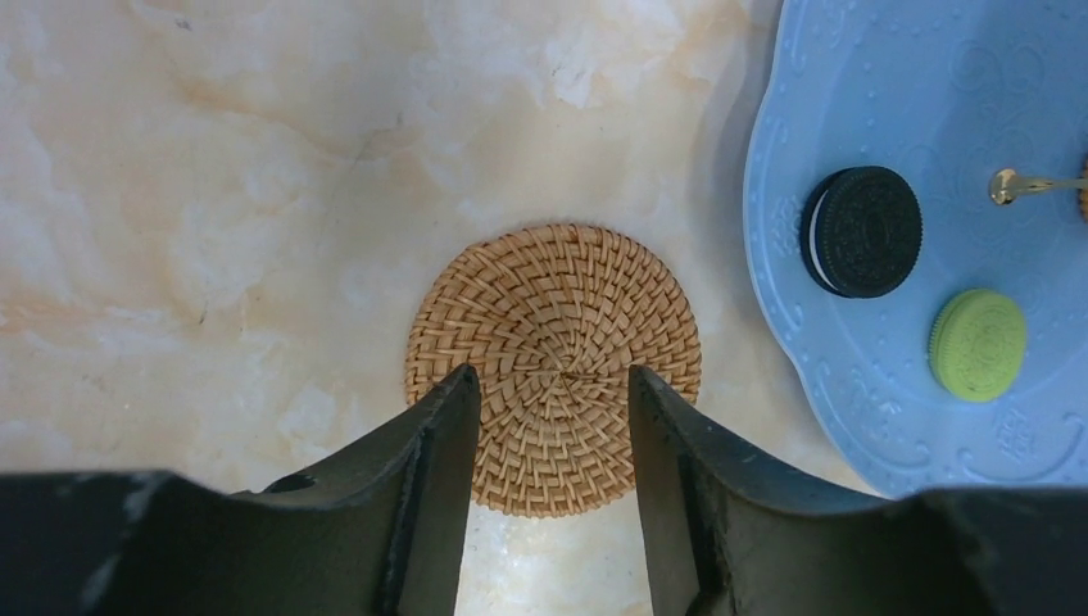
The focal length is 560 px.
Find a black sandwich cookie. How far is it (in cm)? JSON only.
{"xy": [862, 232], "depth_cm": 19.0}
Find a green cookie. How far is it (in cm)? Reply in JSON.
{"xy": [978, 344], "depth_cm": 21.7}
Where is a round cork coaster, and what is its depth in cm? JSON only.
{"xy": [553, 366], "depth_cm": 17.8}
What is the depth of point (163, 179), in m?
0.15
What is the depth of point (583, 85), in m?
0.17
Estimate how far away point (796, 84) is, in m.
0.18
